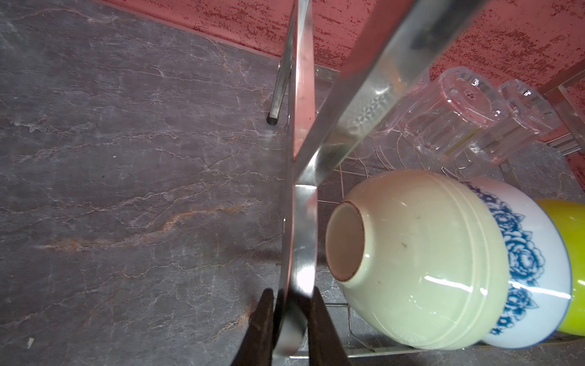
<question>Guess how far the spot at pixel 135,51 is from the lens. Use a full sentence.</question>
<answer>From where the picture was taken, the spot at pixel 135,51 is about 0.277 m away.</answer>
<question>Guess how far the spot at pixel 189,162 is from the lens. Use a full sentence.</question>
<answer>From where the picture was taken, the spot at pixel 189,162 is about 0.239 m away.</answer>
<question>Guess how far the spot at pixel 119,242 is from the lens. Use a full sentence.</question>
<answer>From where the picture was taken, the spot at pixel 119,242 is about 0.191 m away.</answer>
